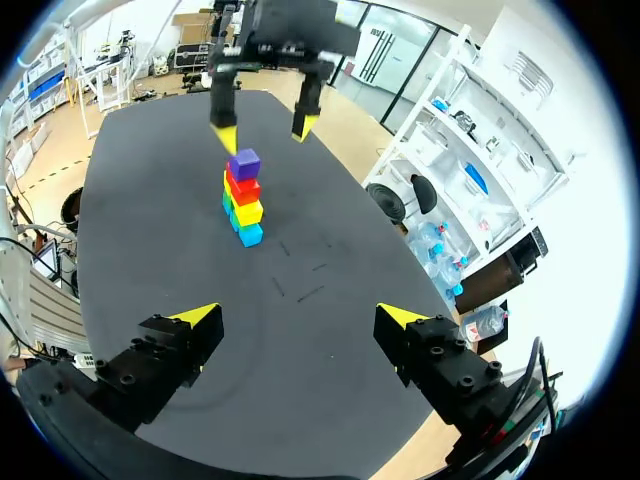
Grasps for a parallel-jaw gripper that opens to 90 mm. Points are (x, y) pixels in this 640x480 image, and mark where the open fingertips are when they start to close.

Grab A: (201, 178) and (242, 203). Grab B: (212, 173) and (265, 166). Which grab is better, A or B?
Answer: B

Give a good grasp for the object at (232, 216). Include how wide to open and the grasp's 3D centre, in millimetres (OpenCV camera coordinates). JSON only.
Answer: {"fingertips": [[220, 178], [266, 173]], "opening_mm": 64, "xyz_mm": [-82, -76, 266]}

